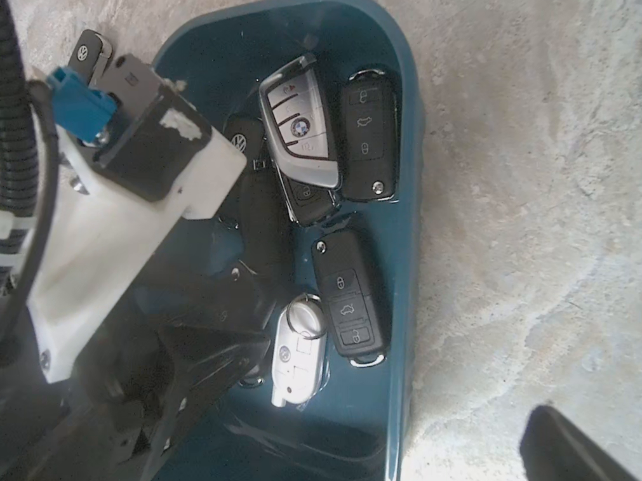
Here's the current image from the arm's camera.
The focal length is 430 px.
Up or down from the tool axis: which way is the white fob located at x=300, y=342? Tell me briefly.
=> Go down.
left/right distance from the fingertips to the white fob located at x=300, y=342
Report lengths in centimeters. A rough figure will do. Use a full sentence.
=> Seen from the wrist camera, the white fob located at x=300, y=342 is offset from the fingertips by 1 cm left.
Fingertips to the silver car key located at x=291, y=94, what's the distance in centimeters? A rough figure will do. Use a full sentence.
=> Measured from the fingertips, the silver car key located at x=291, y=94 is 18 cm away.
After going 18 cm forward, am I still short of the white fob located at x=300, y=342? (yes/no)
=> no
